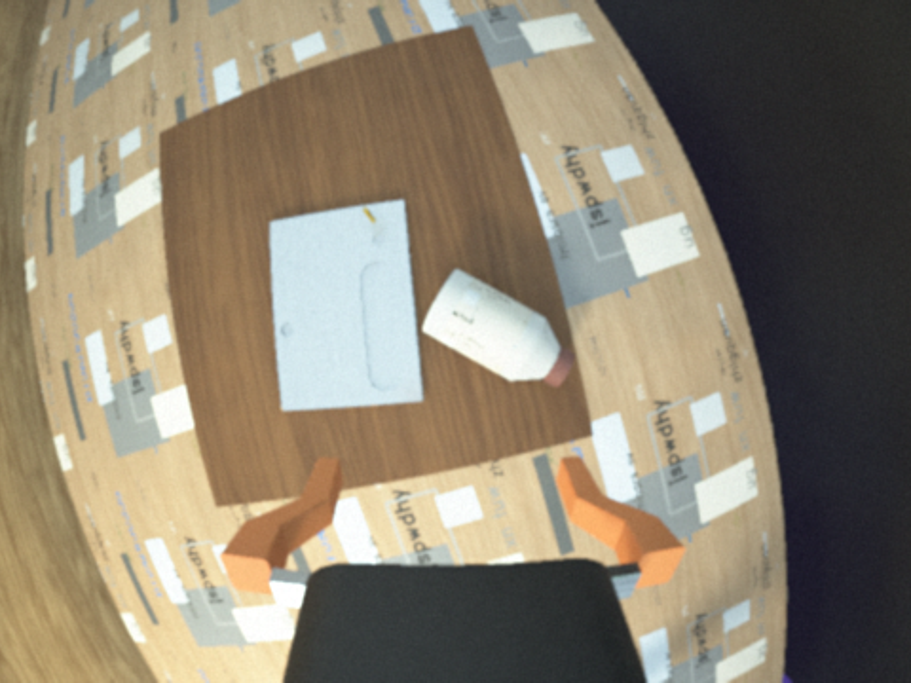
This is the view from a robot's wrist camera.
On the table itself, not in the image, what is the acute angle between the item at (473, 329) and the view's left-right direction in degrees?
29
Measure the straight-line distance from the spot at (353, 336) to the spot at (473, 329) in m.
0.11
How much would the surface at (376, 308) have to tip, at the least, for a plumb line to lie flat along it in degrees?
90
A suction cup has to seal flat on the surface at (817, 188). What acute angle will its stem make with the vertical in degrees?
90
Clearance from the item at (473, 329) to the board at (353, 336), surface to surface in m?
0.01
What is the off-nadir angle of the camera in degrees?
2
